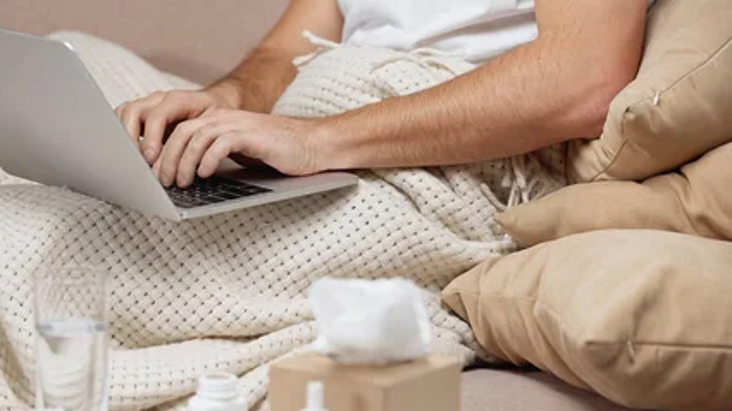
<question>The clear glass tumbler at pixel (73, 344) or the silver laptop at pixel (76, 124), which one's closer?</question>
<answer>the clear glass tumbler</answer>
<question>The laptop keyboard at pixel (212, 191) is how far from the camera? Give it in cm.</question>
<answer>around 213.0 cm</answer>
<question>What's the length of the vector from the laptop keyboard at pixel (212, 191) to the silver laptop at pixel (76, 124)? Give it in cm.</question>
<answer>around 18.6 cm</answer>
